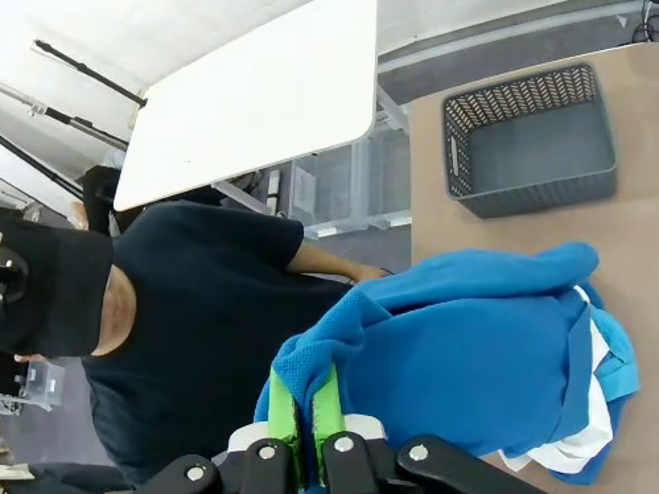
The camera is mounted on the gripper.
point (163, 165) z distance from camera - 1.6 meters.
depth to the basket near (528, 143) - 0.9 meters.
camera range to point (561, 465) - 0.6 meters.
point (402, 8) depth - 2.0 meters.
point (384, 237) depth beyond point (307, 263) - 1.1 meters.
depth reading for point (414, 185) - 1.0 meters.
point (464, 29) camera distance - 2.1 meters.
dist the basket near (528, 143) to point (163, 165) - 1.2 meters.
